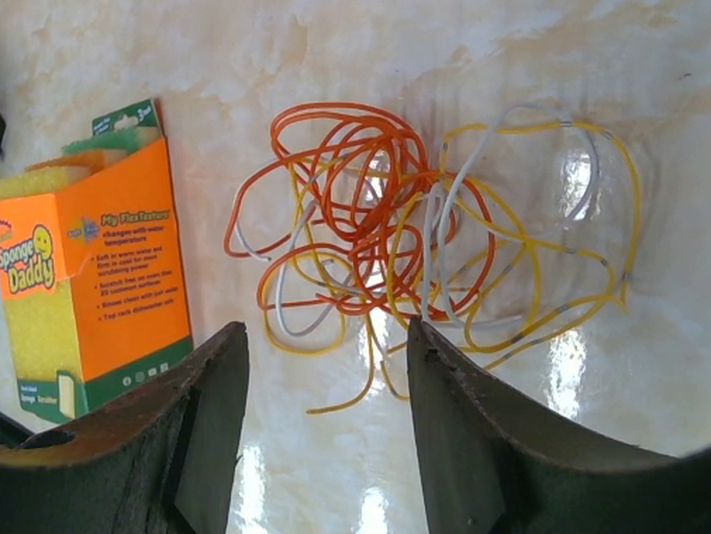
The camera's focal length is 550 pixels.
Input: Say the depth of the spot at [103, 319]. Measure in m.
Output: 0.261
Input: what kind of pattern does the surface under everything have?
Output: glossy, marble-like mottling
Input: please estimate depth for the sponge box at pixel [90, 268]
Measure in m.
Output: 0.256
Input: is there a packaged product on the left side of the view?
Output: yes, there is
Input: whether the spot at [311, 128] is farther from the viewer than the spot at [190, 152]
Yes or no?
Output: No.
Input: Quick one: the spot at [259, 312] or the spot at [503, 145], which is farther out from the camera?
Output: spot at [259, 312]
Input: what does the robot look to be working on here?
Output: picking up or untangling strands
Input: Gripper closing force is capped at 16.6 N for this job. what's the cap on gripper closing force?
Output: The closing force is capped at 16.6 N.
